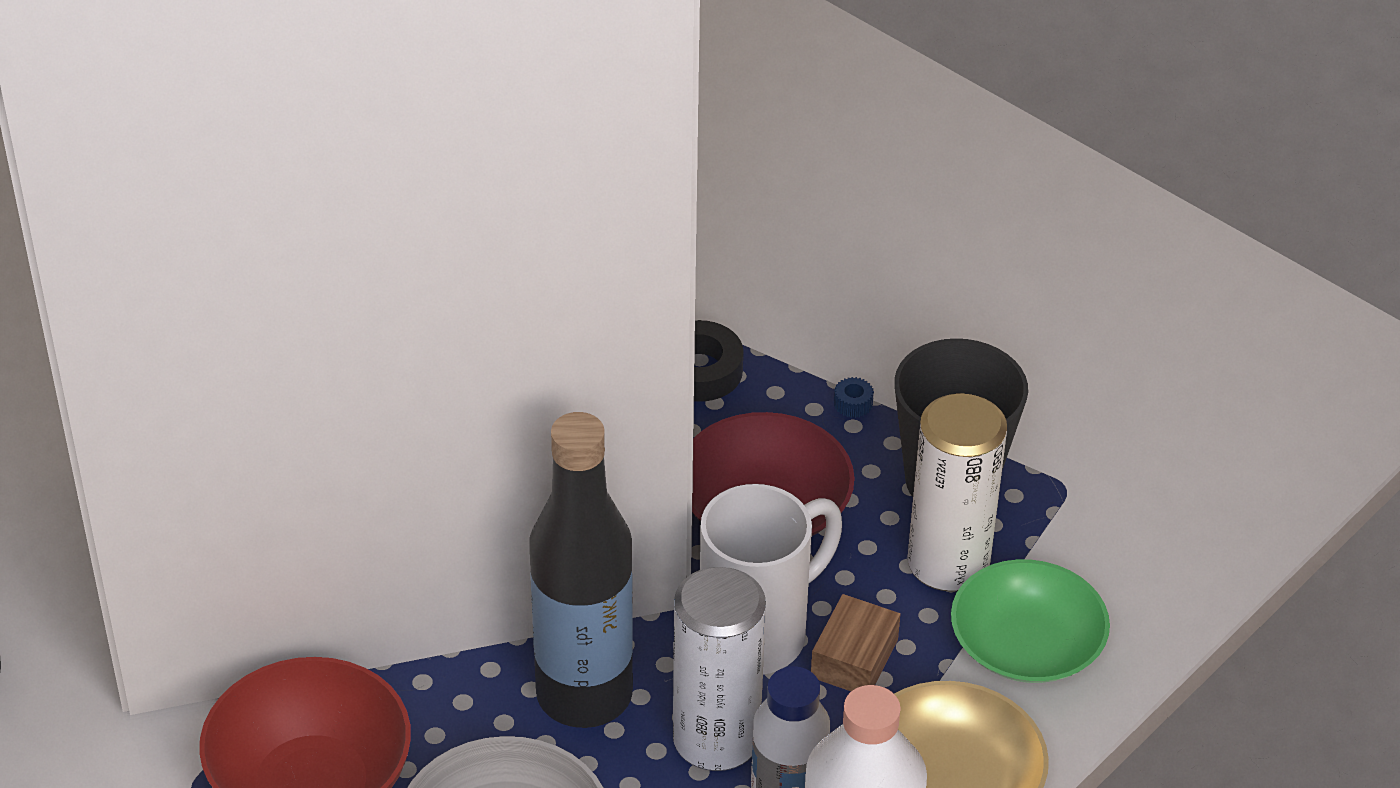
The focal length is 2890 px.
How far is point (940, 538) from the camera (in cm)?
180.8
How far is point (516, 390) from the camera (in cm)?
165.7
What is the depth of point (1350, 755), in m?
2.88
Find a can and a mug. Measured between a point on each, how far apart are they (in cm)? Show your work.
Can: at (956, 489), depth: about 177.3 cm
Mug: at (779, 540), depth: about 179.6 cm
Offset across the image: about 11.3 cm
Depth offset = 179.6 - 177.3 = 2.3 cm
Total distance = sqrt(offset across the image^2 + depth offset^2) = sqrt(11.3^2 + 2.3^2) = 11.5 cm
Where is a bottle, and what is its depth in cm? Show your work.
Pixel: (581, 584)
Edges: (530, 570), (631, 569)
Apparent size = sqrt((631 - 530)^2 + (570 - 569)^2) = 101 px
Real size: about 5.9 cm
Depth = focal length * real size / apparent size = 2890 * 5.9 / 101 = 168.8 cm
